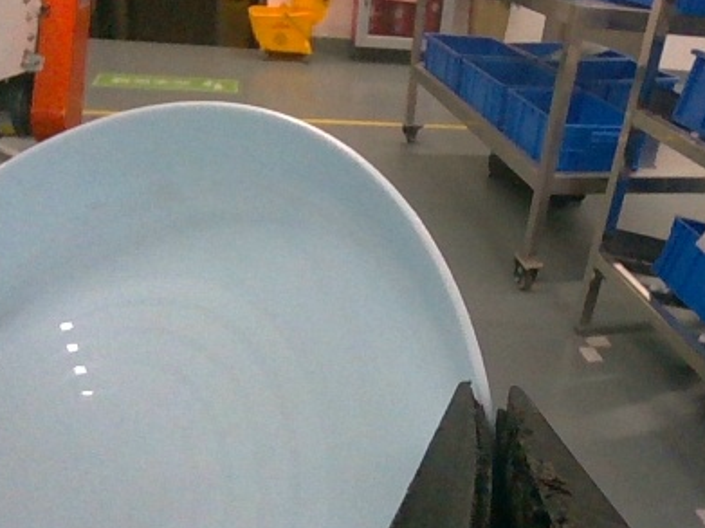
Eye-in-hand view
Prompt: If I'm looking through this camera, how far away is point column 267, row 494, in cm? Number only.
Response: 13.2

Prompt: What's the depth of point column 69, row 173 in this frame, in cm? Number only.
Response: 16.8

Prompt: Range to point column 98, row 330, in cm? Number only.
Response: 16.6

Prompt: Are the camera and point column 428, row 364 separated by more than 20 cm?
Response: No

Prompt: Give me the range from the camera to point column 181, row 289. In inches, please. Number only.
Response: 6.4

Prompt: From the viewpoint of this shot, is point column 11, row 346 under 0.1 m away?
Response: No

